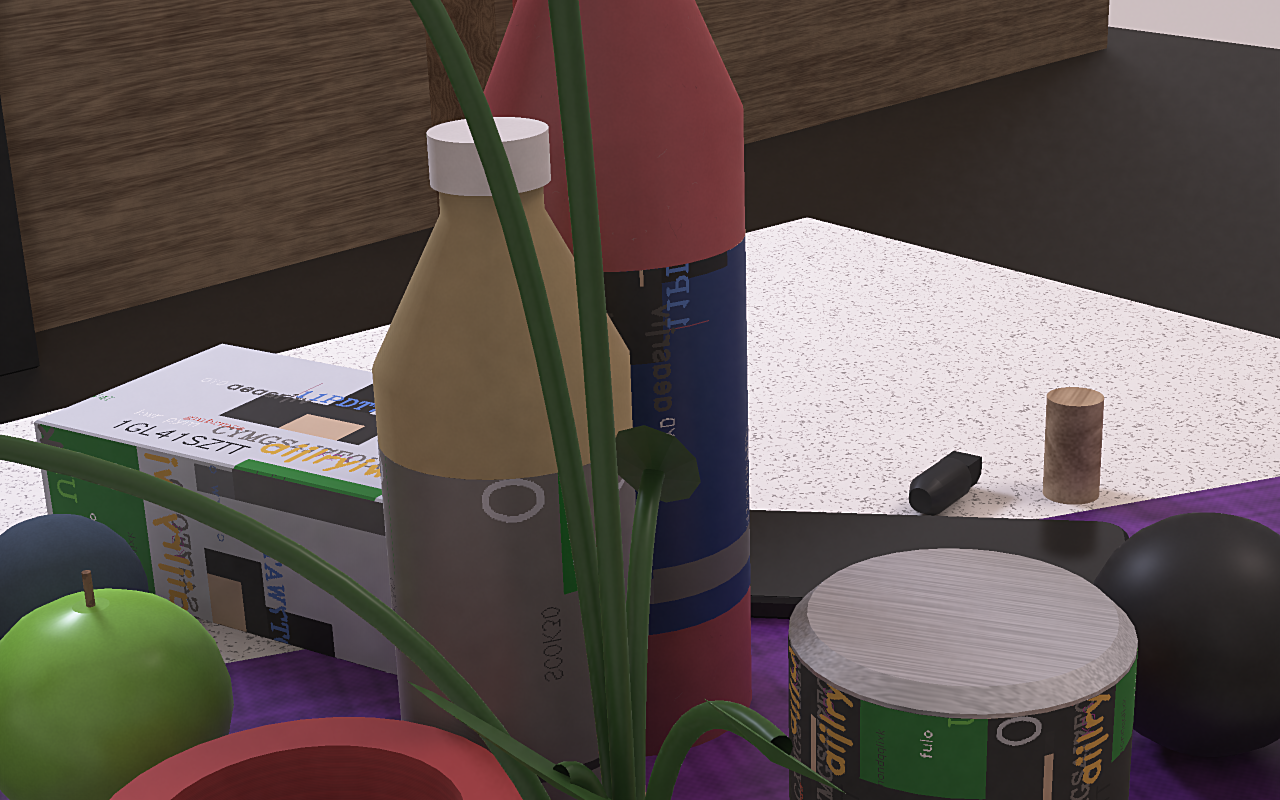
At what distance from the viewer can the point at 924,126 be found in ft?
15.315

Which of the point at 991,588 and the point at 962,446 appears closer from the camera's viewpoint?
the point at 991,588

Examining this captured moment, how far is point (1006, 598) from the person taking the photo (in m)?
0.424

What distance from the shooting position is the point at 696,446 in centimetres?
55.2

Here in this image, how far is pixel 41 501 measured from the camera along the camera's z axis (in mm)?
781

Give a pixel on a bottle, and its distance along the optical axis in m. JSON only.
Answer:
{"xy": [489, 460], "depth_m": 0.474}

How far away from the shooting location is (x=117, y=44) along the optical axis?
3.349m

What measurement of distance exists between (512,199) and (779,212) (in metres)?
3.699

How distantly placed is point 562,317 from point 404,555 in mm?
75

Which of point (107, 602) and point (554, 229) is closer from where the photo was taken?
point (554, 229)

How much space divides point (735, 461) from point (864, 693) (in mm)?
180

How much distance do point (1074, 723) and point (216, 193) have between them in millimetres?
3311

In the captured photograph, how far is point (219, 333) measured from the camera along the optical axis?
3.321 meters

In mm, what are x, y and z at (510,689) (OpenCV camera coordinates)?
(-33, 74, 496)

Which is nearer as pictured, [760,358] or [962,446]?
[962,446]

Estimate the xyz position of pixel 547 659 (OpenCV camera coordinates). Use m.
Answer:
(-0.023, 0.066, 0.494)

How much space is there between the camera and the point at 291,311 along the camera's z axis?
3427mm

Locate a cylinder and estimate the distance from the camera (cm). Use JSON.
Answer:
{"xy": [1073, 445], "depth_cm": 73.6}

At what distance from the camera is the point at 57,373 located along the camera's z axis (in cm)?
315.0
